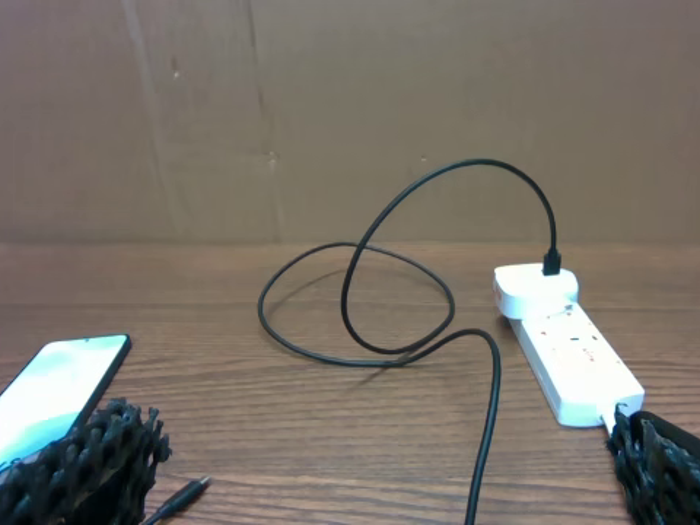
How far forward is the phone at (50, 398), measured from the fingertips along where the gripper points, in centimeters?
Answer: Roughly 20.9 centimeters ahead of the tips.
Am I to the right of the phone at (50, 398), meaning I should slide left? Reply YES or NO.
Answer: YES
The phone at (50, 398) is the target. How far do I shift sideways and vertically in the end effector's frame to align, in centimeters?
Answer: You'd move 26.5 centimeters left and 17.4 centimeters down.
